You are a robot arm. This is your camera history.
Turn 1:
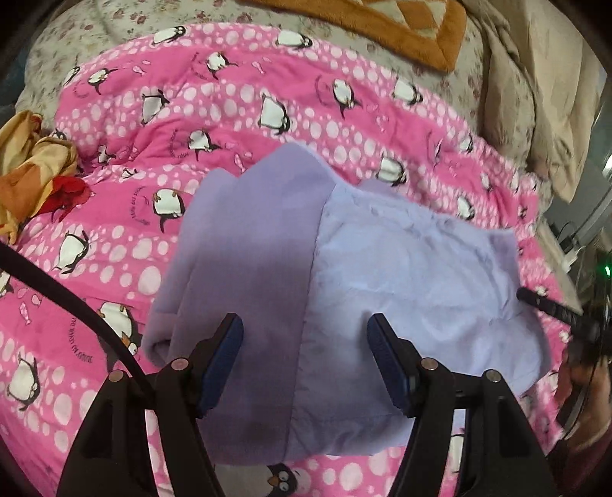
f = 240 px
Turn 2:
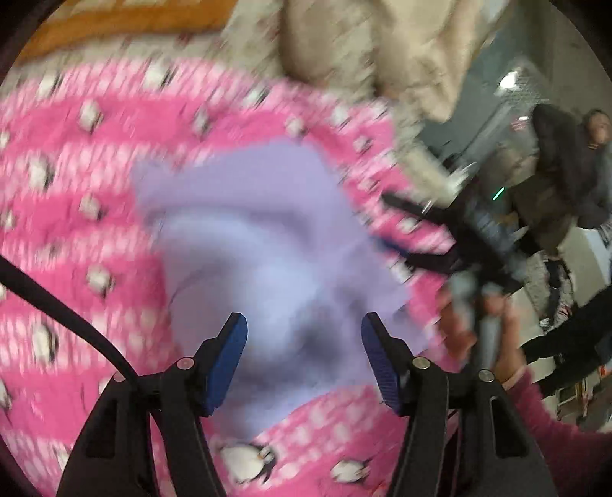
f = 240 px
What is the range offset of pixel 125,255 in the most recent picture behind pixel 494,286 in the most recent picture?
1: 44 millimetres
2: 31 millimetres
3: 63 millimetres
3
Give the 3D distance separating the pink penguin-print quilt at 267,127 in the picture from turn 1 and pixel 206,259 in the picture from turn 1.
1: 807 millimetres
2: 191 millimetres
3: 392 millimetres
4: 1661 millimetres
2
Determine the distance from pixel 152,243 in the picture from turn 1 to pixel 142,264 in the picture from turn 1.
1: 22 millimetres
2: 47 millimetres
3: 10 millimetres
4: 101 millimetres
1
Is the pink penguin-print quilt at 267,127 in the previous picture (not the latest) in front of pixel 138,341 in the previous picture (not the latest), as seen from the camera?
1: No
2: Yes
1
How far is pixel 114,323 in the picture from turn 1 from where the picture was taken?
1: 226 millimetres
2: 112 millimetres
2
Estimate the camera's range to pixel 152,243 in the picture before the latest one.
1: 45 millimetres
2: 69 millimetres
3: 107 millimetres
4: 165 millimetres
4
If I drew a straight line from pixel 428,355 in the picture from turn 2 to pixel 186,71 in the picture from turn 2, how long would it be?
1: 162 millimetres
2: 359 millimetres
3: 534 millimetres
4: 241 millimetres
3
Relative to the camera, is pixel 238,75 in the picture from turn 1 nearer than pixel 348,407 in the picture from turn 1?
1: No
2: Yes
1
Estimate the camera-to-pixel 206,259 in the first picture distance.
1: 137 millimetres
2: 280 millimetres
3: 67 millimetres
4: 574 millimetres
1
